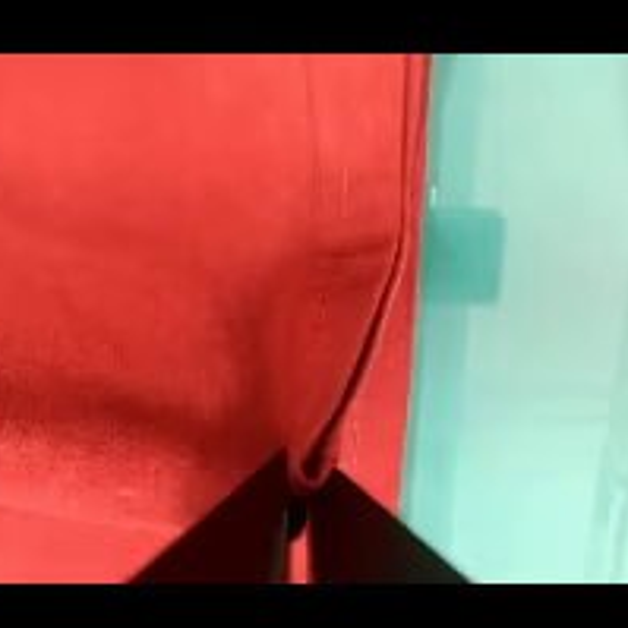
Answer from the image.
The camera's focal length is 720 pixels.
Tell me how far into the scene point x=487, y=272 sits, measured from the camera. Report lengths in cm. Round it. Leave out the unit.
21
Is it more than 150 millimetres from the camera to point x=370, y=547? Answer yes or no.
No.
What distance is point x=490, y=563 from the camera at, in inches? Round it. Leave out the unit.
9
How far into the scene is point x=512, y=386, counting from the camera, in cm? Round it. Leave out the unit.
22
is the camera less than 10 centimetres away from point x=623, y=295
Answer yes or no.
No.
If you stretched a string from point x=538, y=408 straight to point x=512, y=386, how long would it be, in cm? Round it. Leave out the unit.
1
